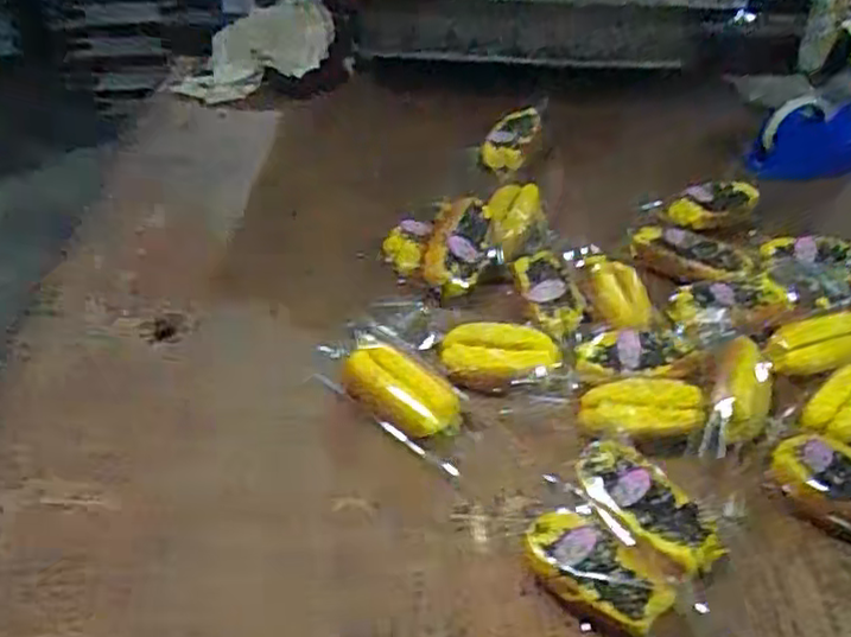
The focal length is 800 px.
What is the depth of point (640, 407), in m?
0.775
